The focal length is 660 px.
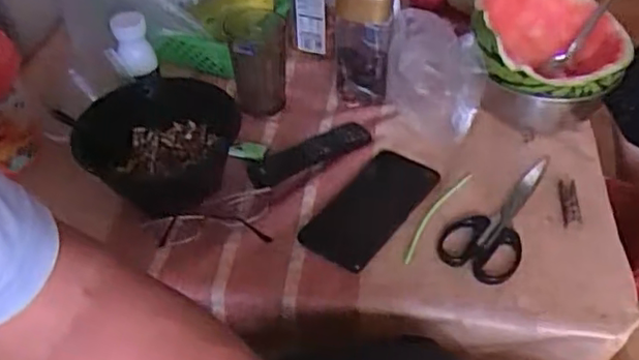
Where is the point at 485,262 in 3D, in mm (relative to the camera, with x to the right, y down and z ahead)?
(157, 78, 620)

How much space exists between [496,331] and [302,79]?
0.412m

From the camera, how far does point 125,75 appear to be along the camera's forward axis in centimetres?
75.6

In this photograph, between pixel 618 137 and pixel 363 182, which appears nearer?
pixel 363 182

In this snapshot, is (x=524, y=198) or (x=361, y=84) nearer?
(x=524, y=198)

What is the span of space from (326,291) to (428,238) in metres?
0.117

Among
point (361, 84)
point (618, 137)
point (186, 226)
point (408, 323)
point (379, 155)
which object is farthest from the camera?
point (618, 137)

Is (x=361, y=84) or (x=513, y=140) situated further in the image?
(x=361, y=84)

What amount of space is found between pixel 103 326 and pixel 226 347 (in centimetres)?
6.2

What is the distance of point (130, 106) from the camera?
0.720m

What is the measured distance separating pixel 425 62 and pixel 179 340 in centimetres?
49.4

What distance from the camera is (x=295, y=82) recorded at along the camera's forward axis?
2.685ft

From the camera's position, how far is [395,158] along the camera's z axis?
28.29 inches

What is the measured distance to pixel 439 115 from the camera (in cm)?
72.3

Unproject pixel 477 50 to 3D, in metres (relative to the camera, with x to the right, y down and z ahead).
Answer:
(0.170, -0.140, 0.708)

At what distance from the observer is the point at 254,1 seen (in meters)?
0.780

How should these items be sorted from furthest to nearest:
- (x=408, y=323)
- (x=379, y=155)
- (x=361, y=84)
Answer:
(x=361, y=84)
(x=379, y=155)
(x=408, y=323)

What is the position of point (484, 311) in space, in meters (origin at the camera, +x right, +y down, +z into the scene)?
(0.146, 0.117, 0.582)

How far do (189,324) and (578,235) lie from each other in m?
0.457

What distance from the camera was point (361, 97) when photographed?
809mm

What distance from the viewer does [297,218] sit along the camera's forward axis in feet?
2.206

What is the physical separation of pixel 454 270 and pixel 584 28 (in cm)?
35.0

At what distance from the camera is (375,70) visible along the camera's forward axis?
835 millimetres
